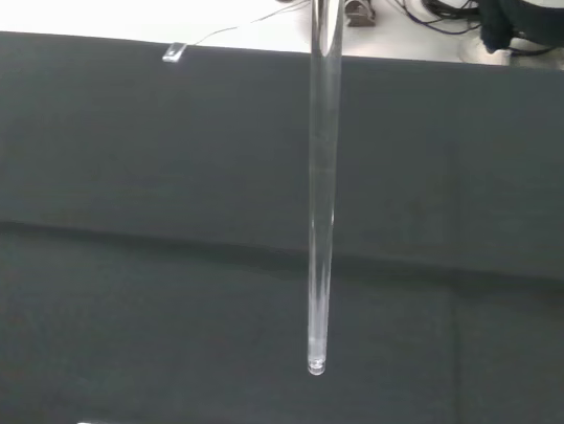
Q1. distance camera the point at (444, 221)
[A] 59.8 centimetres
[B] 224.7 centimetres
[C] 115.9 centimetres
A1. A

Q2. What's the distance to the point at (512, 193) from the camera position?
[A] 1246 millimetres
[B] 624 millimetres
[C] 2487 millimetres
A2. B

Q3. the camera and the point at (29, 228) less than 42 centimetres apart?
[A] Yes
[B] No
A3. B

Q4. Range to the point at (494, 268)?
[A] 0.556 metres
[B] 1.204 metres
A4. A

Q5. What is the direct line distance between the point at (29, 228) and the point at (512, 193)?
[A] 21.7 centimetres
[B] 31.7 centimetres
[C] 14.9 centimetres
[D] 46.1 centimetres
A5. D

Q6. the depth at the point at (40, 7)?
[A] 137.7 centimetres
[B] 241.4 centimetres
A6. B

